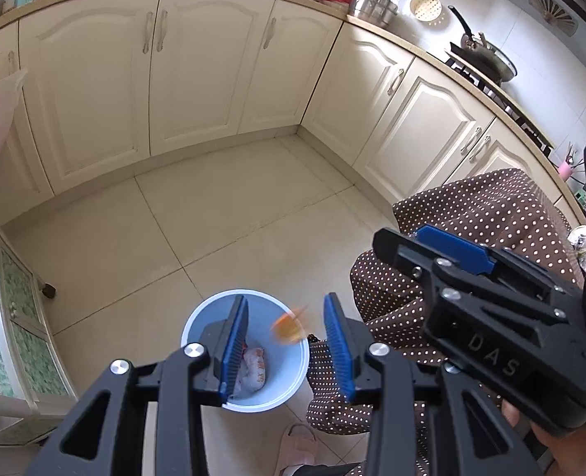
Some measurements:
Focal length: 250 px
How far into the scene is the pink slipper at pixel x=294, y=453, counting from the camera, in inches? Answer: 19.3 inches
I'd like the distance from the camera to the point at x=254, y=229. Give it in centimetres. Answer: 93.6 centimetres
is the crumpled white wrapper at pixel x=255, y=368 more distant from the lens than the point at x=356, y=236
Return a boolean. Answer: False
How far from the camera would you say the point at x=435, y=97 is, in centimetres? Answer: 79.8 centimetres
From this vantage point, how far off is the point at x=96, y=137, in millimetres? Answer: 617 millimetres
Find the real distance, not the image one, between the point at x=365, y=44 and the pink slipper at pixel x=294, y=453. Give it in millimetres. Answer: 1537 millimetres
